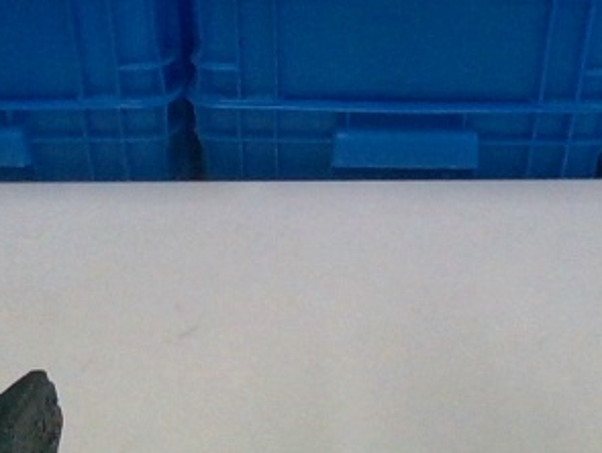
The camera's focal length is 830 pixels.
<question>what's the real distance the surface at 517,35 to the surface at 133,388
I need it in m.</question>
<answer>0.340 metres</answer>
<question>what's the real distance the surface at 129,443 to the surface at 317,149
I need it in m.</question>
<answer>0.281 metres</answer>
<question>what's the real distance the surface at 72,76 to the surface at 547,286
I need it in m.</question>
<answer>0.341 metres</answer>
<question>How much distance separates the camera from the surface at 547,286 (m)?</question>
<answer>0.481 metres</answer>
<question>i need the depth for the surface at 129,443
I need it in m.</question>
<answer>0.383 metres</answer>
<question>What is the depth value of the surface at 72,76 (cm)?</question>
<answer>56.8 centimetres</answer>
